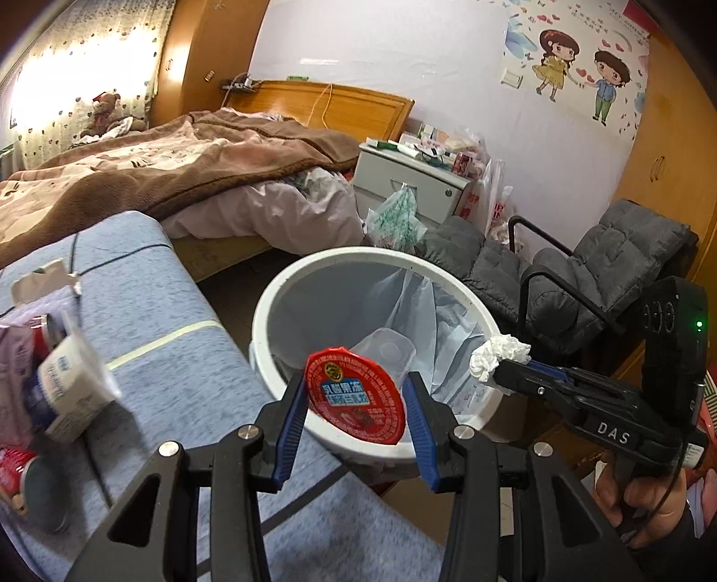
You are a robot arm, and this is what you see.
The white trash bin located at (268, 305) vs the blue-covered counter located at (179, 358), which is nearer the lens? Answer in a sentence.
Between the white trash bin located at (268, 305) and the blue-covered counter located at (179, 358), the one that comes first in depth is the blue-covered counter.
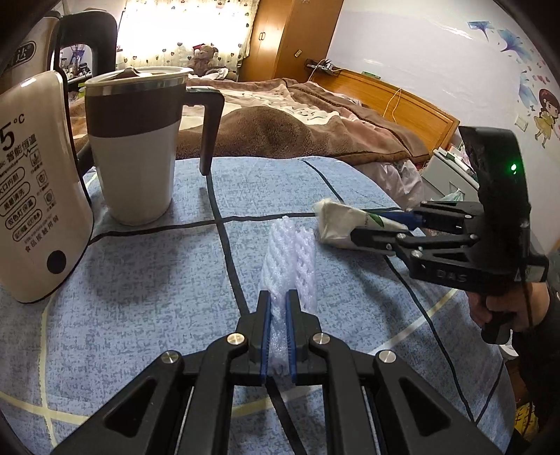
The lidded brown-and-white mug located at (136, 147) vs the tube located at (350, 222), which is nearer the lens? Answer in a sentence.
Between the lidded brown-and-white mug located at (136, 147) and the tube located at (350, 222), the one that comes first in depth is the lidded brown-and-white mug.
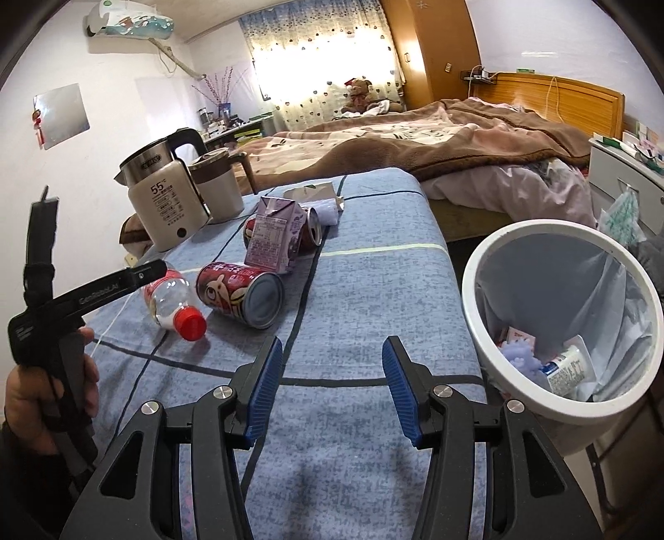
The lidded jug located at (217, 187) vs the spot at pixel (317, 279), which is nearer the lens? Answer in a sentence.
Between the lidded jug located at (217, 187) and the spot at pixel (317, 279), the one that comes first in depth is the spot at pixel (317, 279).
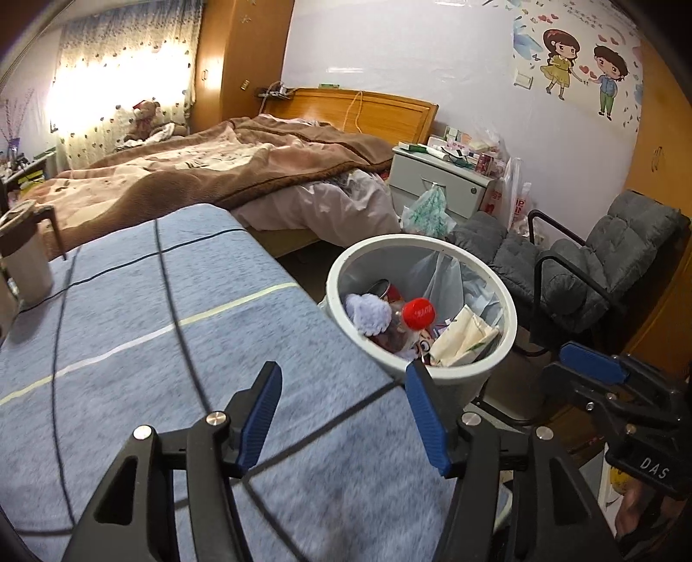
The headboard located at (389, 113) vs the worktop located at (129, 337), which is nearer the lens? Answer in a sentence.
Between the headboard located at (389, 113) and the worktop located at (129, 337), the one that comes first in depth is the worktop.
